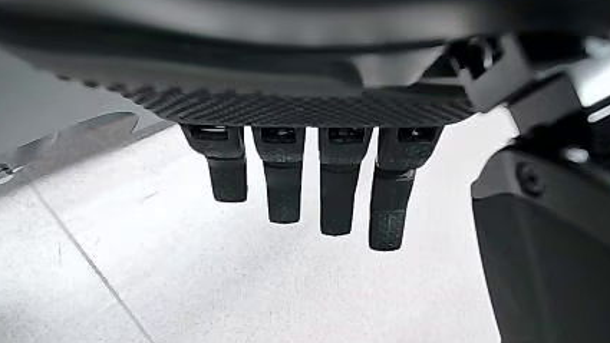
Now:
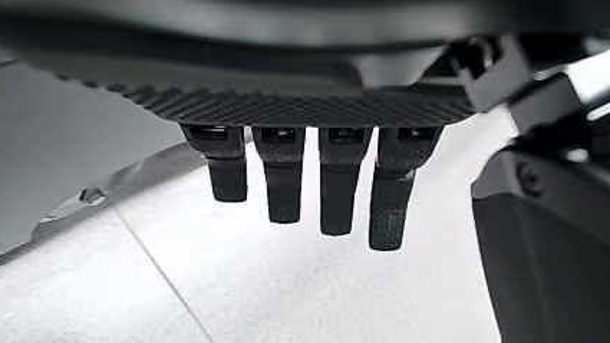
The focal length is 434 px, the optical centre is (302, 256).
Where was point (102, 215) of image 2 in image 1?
[16, 195]
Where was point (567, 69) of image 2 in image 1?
on the gripper
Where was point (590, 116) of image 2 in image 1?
on the gripper
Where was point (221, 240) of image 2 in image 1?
[159, 222]
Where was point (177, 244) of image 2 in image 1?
[106, 227]
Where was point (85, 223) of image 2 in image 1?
out of view
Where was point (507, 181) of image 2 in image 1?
on the gripper
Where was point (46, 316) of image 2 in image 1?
out of view
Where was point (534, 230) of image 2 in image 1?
on the gripper
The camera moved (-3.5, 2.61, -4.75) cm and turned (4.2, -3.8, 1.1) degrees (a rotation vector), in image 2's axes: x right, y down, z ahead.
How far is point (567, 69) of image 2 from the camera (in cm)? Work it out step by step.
Match in image 1: it moves with the camera, so can't triangulate
Depth ≈ 5.4 cm
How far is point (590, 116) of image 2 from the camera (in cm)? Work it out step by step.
Match in image 1: it moves with the camera, so can't triangulate
Depth ≈ 5.5 cm
